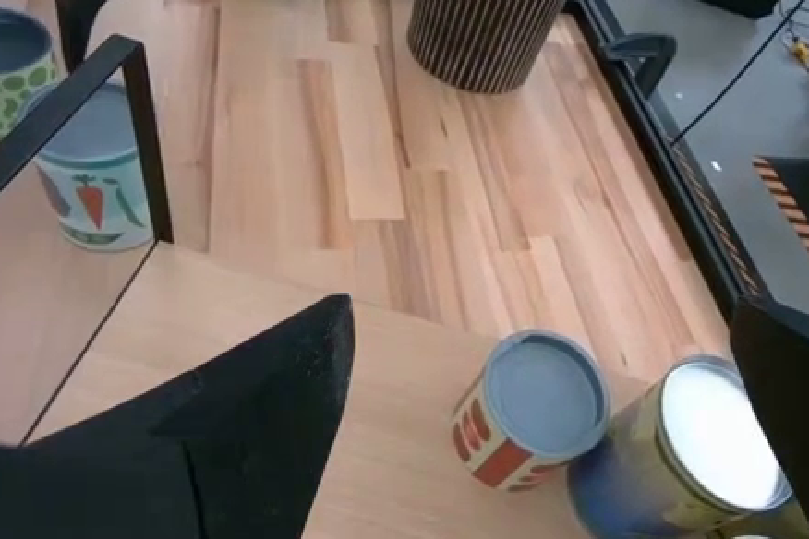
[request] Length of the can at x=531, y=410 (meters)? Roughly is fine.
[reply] about 0.08 metres
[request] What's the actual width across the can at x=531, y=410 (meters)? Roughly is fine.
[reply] about 0.06 metres
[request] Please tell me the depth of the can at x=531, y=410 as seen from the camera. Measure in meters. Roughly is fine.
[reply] about 0.28 metres
